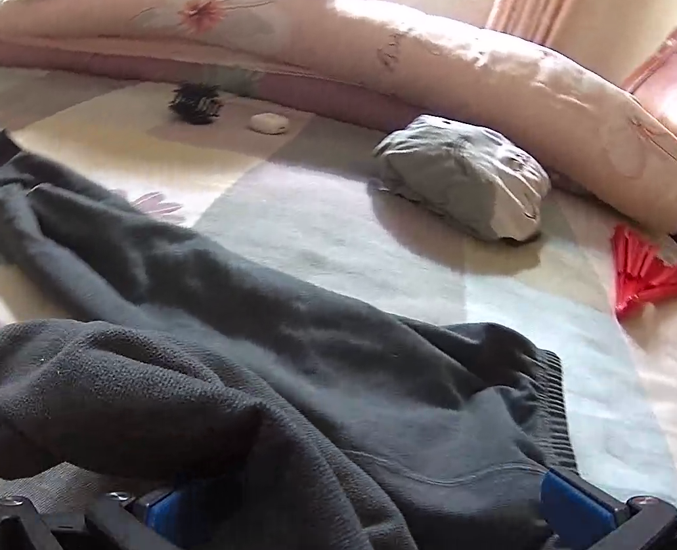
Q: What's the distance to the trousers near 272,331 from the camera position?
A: 0.291 metres
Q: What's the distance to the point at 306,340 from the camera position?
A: 0.287 metres
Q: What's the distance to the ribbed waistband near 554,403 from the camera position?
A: 0.263 metres
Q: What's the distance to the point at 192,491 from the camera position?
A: 0.107 metres
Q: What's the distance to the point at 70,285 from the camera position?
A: 0.286 metres
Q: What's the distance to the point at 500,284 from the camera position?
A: 0.445 metres
